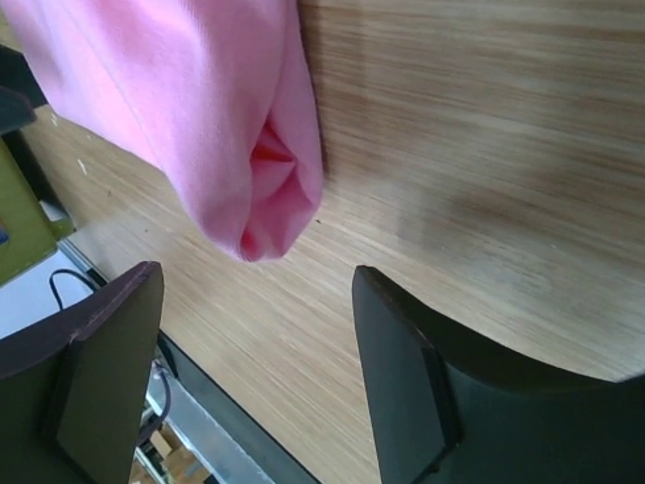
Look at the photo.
Operator: Operator question: is the pink cloth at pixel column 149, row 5 on the right of the gripper? Return JSON.
Robot: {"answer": false}
Operator: I need the approach-axis distance from the fingertips to the pink cloth. Give it in centimeters. Return JSON.
Robot: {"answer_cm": 4.0}
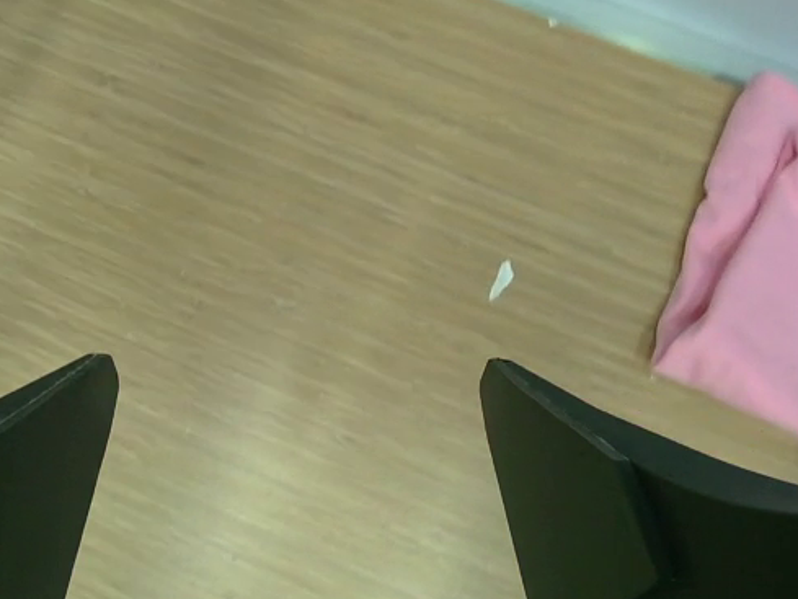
Operator: Operator question: is the pink cloth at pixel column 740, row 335 on the right of the gripper? Return JSON.
Robot: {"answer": true}
Operator: I need the approach-axis distance from the fingertips to the pink cloth. Give it in centimeters. Return JSON.
Robot: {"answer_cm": 15.7}
